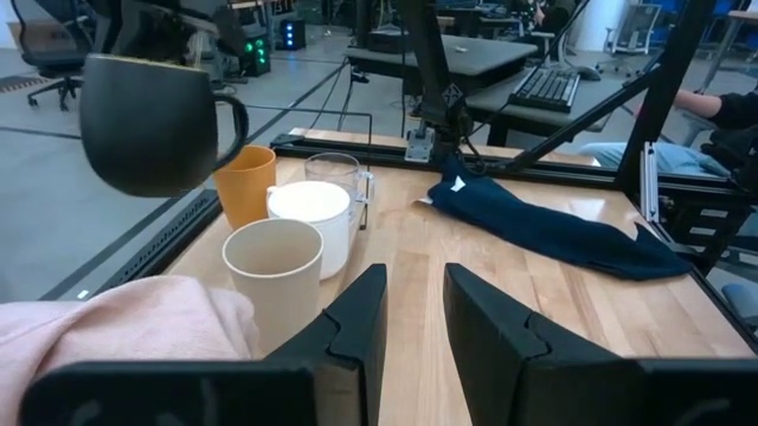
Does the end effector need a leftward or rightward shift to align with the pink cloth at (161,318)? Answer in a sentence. Relative to the end effector, the pink cloth at (161,318) falls on the left.
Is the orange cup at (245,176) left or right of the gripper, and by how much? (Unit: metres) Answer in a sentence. With respect to the gripper tips, the lateral displacement of the orange cup at (245,176) is 0.170 metres to the left.
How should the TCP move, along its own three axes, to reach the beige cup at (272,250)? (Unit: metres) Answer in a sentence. In the end effector's own frame, reaching the beige cup at (272,250) takes a move of 0.111 metres to the left, 0.095 metres down and 0.225 metres forward.
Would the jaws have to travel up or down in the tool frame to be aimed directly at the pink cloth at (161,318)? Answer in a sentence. For pointing at the pink cloth at (161,318), the required vertical shift in the end effector's frame is down.
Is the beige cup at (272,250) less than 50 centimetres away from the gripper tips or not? yes
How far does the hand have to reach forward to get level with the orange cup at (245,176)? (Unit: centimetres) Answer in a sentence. Looking down the gripper's axis, the fingertips are behind the orange cup at (245,176) by 33.8 centimetres.
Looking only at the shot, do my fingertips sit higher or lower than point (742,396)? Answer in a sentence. In the shot, the fingertips appear higher than point (742,396).
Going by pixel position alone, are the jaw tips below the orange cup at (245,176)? Yes.
